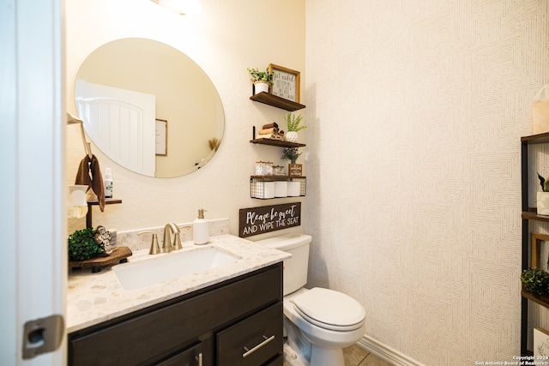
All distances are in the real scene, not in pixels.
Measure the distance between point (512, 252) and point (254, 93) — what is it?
169 centimetres

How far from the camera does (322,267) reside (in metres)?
1.83

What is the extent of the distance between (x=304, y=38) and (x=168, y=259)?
6.75ft

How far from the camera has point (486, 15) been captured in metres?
1.10

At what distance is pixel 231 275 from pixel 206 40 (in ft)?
4.46

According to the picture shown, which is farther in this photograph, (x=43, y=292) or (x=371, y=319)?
(x=371, y=319)

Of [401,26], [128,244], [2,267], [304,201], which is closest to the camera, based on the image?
[2,267]

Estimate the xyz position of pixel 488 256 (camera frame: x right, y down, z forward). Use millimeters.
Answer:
(1081, 373, 1098)

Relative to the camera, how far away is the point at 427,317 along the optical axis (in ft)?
4.20

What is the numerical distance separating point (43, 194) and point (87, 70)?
3.15 ft

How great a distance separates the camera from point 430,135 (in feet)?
4.18

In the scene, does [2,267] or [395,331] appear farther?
[395,331]

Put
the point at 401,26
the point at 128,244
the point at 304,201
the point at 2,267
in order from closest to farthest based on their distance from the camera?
the point at 2,267 < the point at 128,244 < the point at 401,26 < the point at 304,201

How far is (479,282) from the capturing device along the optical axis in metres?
1.12

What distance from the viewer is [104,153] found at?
3.36ft

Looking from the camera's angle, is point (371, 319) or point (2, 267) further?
point (371, 319)

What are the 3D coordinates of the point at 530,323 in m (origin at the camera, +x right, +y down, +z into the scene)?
(1.18, 0.65, 1.00)

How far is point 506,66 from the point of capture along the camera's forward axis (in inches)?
41.4

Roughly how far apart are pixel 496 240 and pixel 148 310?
1542 mm

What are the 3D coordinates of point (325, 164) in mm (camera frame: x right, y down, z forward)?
(423, -157, 1803)

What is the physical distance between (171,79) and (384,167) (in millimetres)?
1413

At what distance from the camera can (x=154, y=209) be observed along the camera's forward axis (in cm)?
116

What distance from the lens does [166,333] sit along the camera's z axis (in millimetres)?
675
